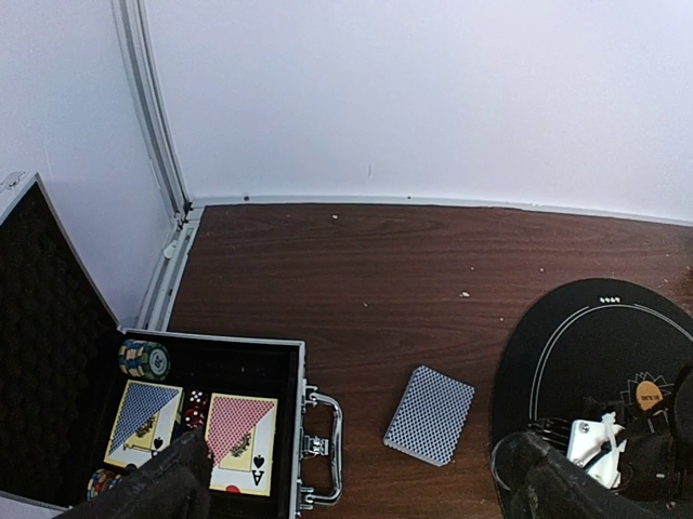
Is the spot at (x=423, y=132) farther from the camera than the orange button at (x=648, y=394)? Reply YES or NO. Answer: YES
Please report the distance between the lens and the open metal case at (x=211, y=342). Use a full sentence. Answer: The depth at the open metal case at (x=211, y=342) is 348 mm.
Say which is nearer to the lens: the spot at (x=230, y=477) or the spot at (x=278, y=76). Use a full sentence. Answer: Of the spot at (x=230, y=477) and the spot at (x=278, y=76), the lower depth value goes to the spot at (x=230, y=477).
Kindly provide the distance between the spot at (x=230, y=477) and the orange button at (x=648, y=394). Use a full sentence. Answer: Between the spot at (x=230, y=477) and the orange button at (x=648, y=394), the distance is 482 mm.
